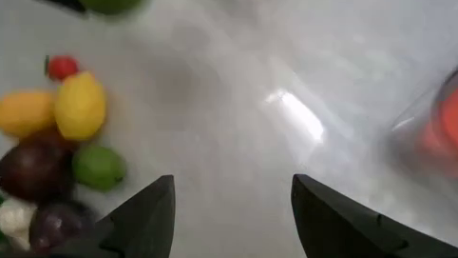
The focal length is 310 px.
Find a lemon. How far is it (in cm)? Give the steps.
Pixel: (80, 106)
Opposite edges: (80, 72), (80, 141)
Span in pixels = 141 - 72 = 69 px
Actual span ≈ 7.1 cm
Distance = focal length * actual span / span in pixels = 310 * 7.1 / 69 = 31.9 cm
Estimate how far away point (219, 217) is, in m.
0.302
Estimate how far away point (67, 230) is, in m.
0.287
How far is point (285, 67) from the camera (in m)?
0.305
